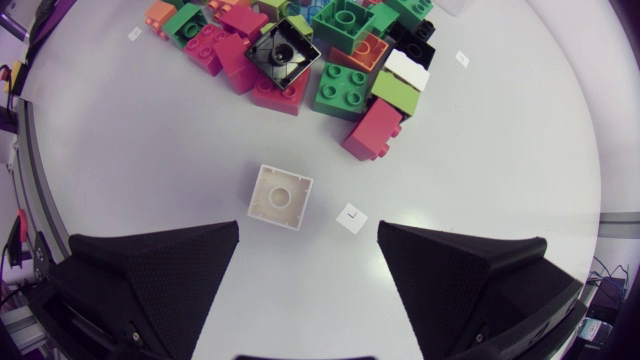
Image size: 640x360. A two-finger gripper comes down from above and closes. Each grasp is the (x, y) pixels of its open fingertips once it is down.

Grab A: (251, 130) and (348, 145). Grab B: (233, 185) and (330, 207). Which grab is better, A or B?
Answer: B

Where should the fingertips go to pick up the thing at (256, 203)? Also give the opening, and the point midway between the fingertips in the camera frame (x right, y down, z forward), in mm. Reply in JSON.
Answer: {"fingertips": [[242, 184], [322, 207]], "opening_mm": 54, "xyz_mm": [-19, 18, 146]}

